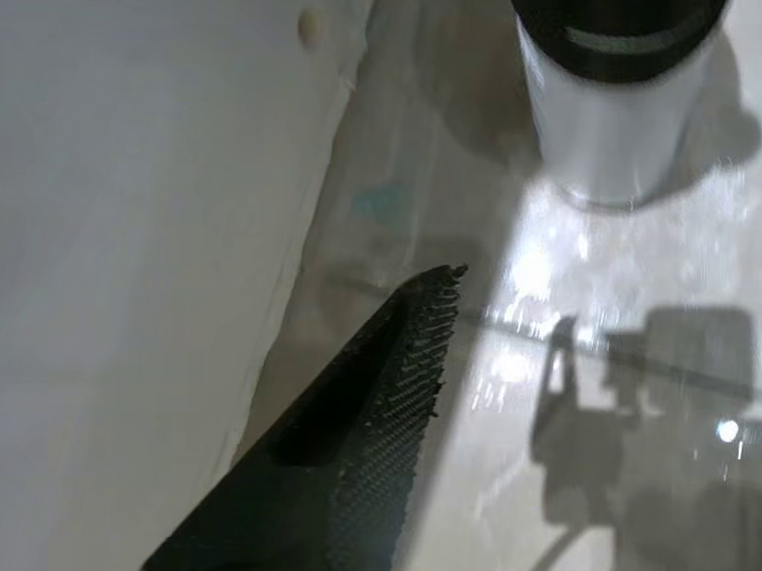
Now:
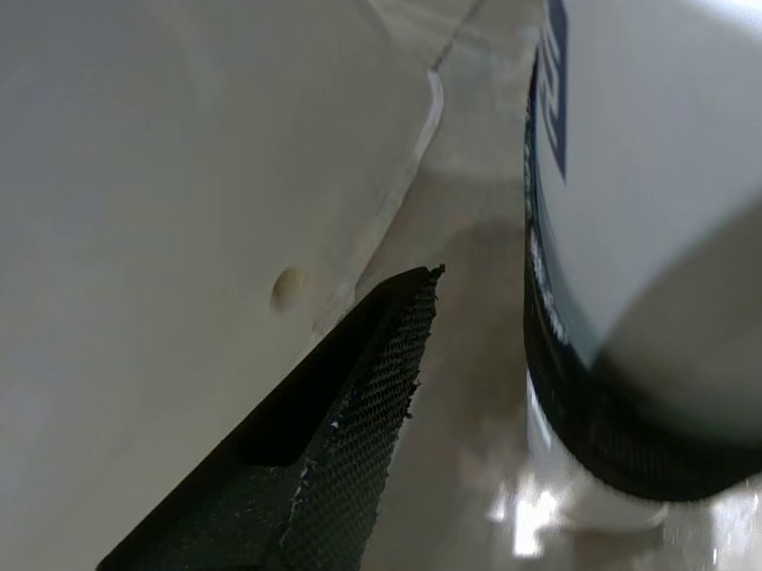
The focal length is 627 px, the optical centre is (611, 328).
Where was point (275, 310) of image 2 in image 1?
[304, 49]
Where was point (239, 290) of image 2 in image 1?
[264, 34]
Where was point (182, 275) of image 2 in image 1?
[216, 16]
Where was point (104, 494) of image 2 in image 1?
[214, 212]
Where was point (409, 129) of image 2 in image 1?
out of view
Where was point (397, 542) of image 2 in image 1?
[447, 245]
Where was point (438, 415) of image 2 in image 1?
[458, 139]
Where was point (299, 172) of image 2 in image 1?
out of view
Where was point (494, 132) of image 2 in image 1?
out of view
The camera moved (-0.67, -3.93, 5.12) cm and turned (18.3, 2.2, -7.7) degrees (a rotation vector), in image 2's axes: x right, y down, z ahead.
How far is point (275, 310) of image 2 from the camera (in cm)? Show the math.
Match in image 1: (304, 49)
Lens distortion: small
With the camera's turn undone = (304, 49) rotated by (-18.3, -2.2, 7.7) degrees = (328, 226)
Shift in y = 226 − 310 = -84 px
Pixels from centre = 226 − 328 = -102 px
Depth = (focal length × move down − pixels from centre × move ahead) ÷ shift = (627 × (-3.93) − (-102) × 5.12) ÷ (-84) = (-2464.11 − (-522.24)) ÷ (-84) = -1941.87 ÷ (-84) = 23.1 cm
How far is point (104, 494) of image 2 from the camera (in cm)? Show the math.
Match in image 1: (214, 212)
Lens distortion: too large to triangulate
Estimated depth ≈ 18.6 cm
